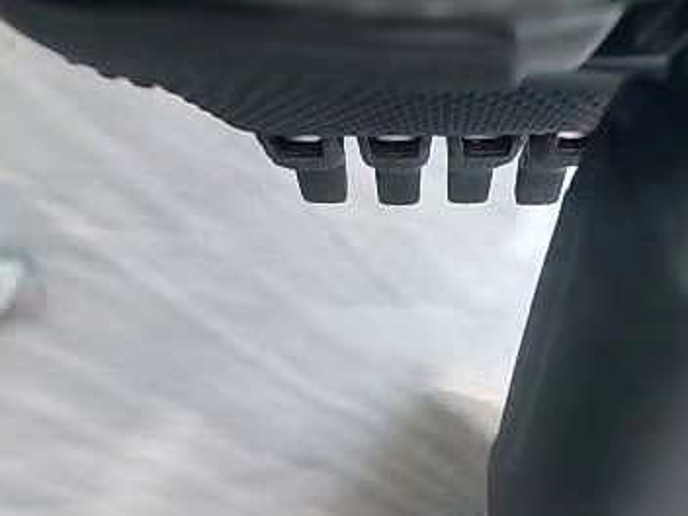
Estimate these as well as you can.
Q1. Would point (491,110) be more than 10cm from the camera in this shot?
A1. no

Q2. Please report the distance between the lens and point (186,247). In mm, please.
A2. 721mm

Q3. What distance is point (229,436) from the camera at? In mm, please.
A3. 775mm

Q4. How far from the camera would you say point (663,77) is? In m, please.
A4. 0.047m

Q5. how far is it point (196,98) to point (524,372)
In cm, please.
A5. 5.1cm

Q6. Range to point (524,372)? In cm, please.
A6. 6.0cm

